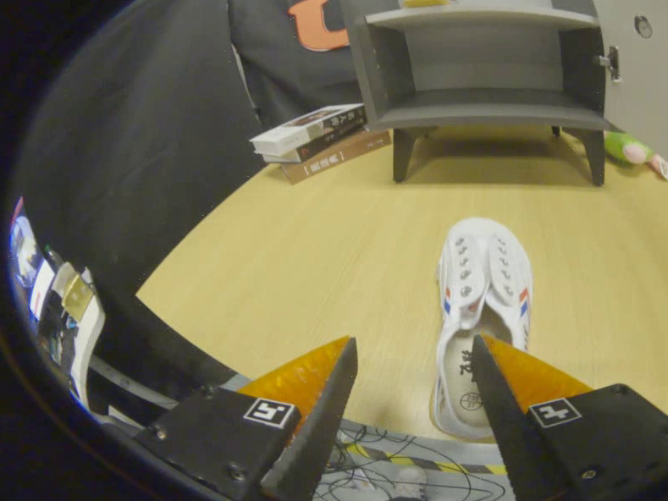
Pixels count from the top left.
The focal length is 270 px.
Input: pale wooden tabletop visible?
Output: Yes.
Input: Where along the depth axis is the surface at (479,162), counting from the camera? Reply in plain English.
Output: The depth is 414 millimeters.
Input: Need depth of the dark grey shoe cabinet at (487,61) from the camera. Reply in plain English.
Output: 373 millimeters from the camera.
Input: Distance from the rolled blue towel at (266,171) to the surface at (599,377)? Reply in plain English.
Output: I can't find the rolled blue towel in this picture.
Input: For this photo, is the surface at (391,160) or the surface at (279,317) closer to the camera? Reply in plain English.
Output: The surface at (279,317) is nearer the lens.
